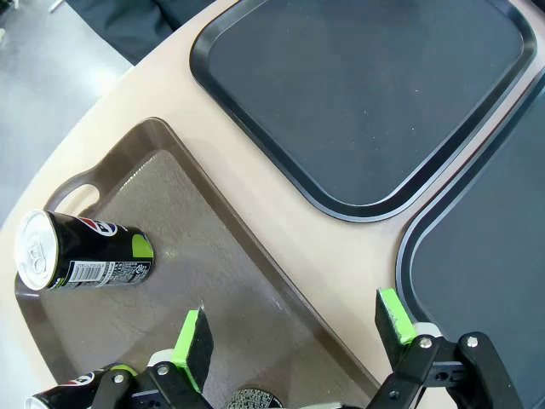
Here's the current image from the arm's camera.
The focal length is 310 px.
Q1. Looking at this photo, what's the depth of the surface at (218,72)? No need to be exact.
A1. 0.28 meters

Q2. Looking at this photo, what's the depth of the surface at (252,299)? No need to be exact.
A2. 0.24 meters

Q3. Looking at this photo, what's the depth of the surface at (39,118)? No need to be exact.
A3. 1.16 meters

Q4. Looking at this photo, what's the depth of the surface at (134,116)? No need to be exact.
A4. 0.29 meters

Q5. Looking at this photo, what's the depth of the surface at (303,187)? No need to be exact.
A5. 0.25 meters

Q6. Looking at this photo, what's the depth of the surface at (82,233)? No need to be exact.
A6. 0.18 meters

